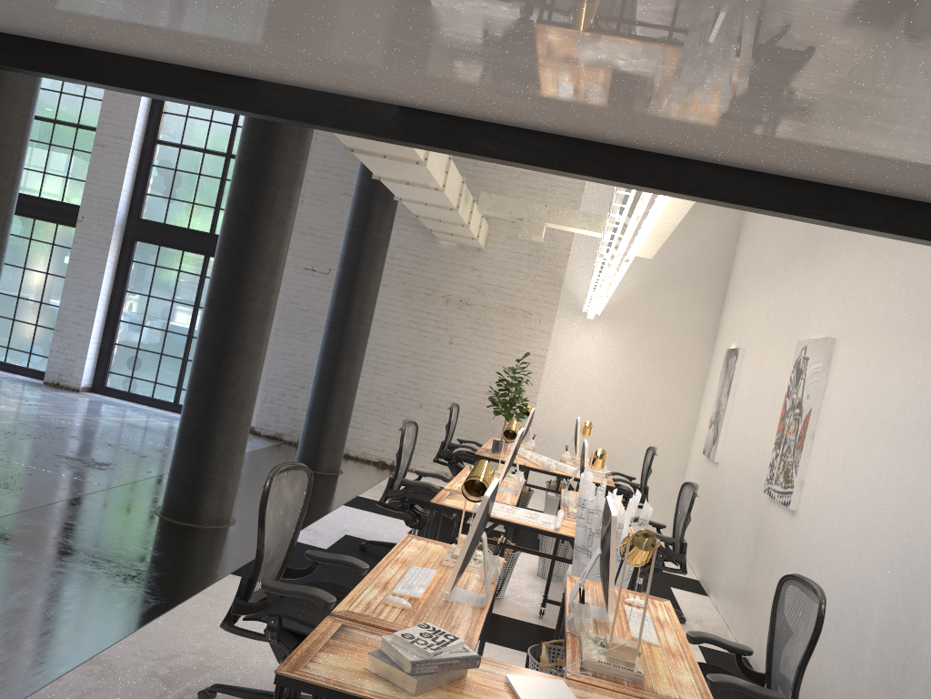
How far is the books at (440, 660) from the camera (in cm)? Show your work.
Edges: (380, 649), (480, 663)
Real size: about 31.3 cm
Size in pixels = sqrt((480 - 380)^2 + (663 - 649)^2) = 101 px
Focal length: about 810 px
Depth = focal length * real size / size in pixels = 810 * 31.3 / 101 = 251.0 cm
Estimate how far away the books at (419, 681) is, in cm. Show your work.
Edges: (368, 654), (465, 676)
Real size: about 31.0 cm
Size in pixels = sqrt((465 - 368)^2 + (676 - 654)^2) = 99 px
Depth = focal length * real size / size in pixels = 810 * 31.0 / 99 = 253.6 cm
